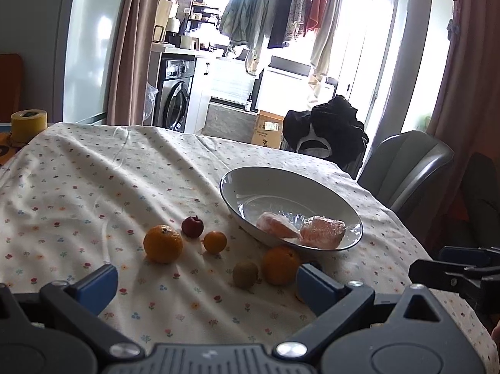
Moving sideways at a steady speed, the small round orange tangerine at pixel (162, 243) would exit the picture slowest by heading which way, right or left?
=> right
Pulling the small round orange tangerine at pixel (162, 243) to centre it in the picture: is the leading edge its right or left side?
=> right
